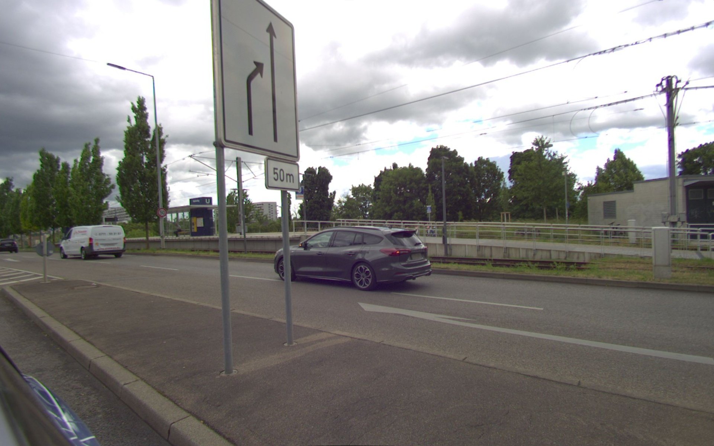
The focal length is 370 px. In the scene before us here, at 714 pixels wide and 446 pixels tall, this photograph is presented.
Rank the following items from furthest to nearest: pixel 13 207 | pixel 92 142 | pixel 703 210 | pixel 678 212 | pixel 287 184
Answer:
pixel 13 207, pixel 92 142, pixel 703 210, pixel 678 212, pixel 287 184

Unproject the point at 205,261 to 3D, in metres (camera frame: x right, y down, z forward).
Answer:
(-6.91, 1.83, 17.52)

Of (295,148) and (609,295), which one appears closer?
(295,148)

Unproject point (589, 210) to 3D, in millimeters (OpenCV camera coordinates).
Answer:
(19721, -947, 30743)

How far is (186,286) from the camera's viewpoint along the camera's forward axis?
9.76 metres

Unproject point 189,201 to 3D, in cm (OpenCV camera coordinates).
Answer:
(-1558, -188, 3576)

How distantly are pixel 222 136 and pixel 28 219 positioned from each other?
57.8 metres

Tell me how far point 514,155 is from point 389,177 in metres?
14.9

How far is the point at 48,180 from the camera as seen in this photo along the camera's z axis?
126ft

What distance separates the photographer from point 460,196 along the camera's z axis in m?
42.7

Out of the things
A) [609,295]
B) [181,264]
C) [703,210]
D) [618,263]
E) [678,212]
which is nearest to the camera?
[609,295]

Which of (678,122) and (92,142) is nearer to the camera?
(678,122)

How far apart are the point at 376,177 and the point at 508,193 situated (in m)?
19.8

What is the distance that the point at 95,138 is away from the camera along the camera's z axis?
3361cm

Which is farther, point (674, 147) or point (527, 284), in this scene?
point (674, 147)

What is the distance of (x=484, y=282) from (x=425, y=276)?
245 cm

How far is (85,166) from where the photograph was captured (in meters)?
32.7

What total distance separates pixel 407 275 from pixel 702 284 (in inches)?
235

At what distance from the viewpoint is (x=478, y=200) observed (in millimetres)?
44688

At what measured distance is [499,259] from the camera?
49.9 feet

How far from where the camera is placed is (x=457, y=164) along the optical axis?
144 ft

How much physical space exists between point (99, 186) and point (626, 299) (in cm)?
3780

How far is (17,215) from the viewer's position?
49120mm
